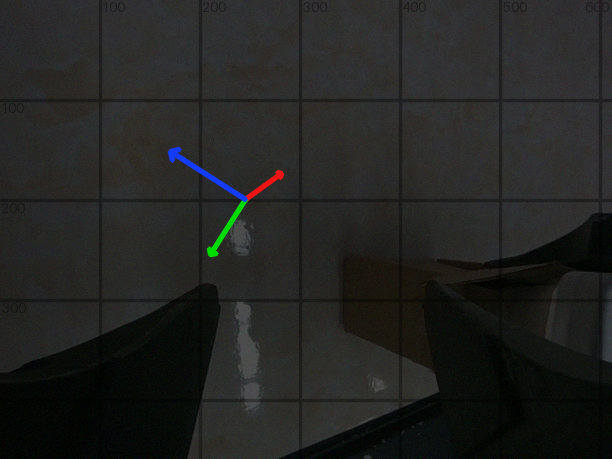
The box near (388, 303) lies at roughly 26.7 centimetres from the camera.
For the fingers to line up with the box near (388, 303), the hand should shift 4.6 centimetres right.
